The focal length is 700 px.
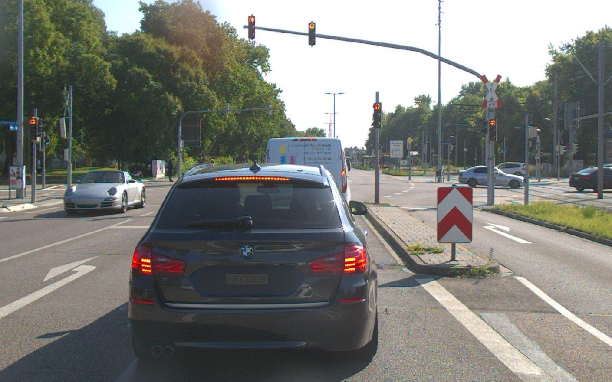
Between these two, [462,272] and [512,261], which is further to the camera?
[512,261]

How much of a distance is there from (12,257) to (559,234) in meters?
11.1

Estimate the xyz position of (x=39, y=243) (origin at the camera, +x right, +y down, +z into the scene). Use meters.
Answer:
(-5.16, 0.97, 13.75)

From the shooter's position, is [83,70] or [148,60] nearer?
[83,70]

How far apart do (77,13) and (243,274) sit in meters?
52.7

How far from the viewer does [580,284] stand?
8929mm

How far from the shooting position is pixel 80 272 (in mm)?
9881

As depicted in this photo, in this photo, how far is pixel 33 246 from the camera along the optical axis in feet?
43.5

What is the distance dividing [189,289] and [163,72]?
184 feet

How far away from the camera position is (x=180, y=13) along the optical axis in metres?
66.7

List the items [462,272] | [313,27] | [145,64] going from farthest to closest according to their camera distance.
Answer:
[145,64] > [313,27] > [462,272]

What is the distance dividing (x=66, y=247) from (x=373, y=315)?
9.67 m

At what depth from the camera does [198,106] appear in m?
58.8

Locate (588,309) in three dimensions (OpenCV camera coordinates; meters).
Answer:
(3.05, 1.21, 7.54)

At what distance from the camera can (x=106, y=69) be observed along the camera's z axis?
172 feet

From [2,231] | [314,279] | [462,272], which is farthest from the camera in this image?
[2,231]

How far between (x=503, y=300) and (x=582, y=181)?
3623 cm

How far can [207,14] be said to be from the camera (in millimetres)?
66922

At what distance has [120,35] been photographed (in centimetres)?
5954

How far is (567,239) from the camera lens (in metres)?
14.4

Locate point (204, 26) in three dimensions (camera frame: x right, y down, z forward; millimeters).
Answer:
(-9715, -15029, 66917)

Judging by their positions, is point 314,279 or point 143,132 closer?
point 314,279

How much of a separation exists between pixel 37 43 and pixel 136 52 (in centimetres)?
1069
